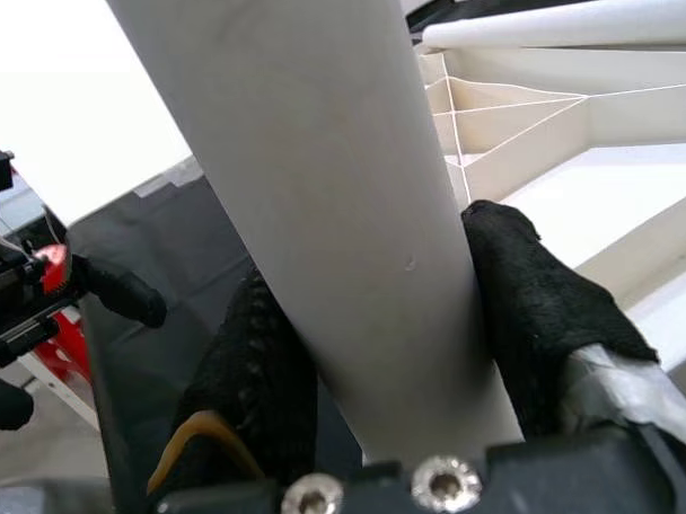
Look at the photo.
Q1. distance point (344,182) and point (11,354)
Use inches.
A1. 10.4 inches

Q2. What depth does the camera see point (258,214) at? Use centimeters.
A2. 6.1 centimeters

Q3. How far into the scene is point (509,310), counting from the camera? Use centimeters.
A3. 6.6 centimeters

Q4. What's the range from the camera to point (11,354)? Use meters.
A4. 0.244 meters

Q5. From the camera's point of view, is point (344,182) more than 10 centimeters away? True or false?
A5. False

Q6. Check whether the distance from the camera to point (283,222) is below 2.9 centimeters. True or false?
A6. False

